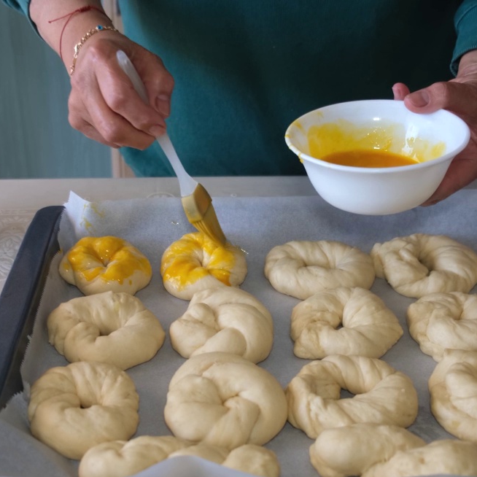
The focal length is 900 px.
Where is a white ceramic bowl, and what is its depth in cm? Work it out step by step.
Location: (376, 136)
Edges: (288, 146), (458, 152)
Apparent size = sqrt((458 - 288)^2 + (152 - 146)^2) = 170 px
Real size ≈ 12.3 cm
Depth = focal length * real size / apparent size = 900 * 12.3 / 170 = 65.1 cm
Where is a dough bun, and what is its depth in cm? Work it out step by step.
Location: (106, 330)
Edges: (46, 323), (164, 335)
Apparent size = sqrt((164 - 46)^2 + (335 - 323)^2) = 119 px
Real size ≈ 8.4 cm
Depth = focal length * real size / apparent size = 900 * 8.4 / 119 = 63.5 cm
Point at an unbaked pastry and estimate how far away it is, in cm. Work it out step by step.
Location: (167, 448)
Edges: (81, 458), (277, 458)
Apparent size = 277 - 81 = 196 px
Real size ≈ 11.5 cm
Depth = focal length * real size / apparent size = 900 * 11.5 / 196 = 52.8 cm
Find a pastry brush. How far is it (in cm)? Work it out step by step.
Location: (186, 181)
Edges: (119, 50), (219, 243)
Apparent size = sqrt((219 - 119)^2 + (243 - 50)^2) = 217 px
Real size ≈ 16.7 cm
Depth = focal length * real size / apparent size = 900 * 16.7 / 217 = 69.3 cm
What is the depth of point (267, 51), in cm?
78.9
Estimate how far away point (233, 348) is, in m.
0.621
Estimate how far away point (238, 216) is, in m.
0.765
